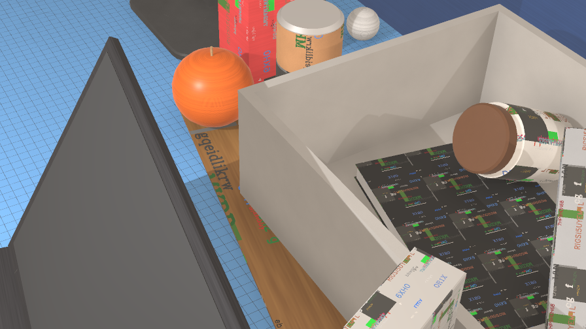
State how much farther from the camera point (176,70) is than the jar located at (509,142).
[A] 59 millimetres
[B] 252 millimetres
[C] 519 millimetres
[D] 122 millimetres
[D]
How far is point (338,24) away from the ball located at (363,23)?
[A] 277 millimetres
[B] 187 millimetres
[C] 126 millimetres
[B]
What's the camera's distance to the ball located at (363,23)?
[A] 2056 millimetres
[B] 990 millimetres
[B]
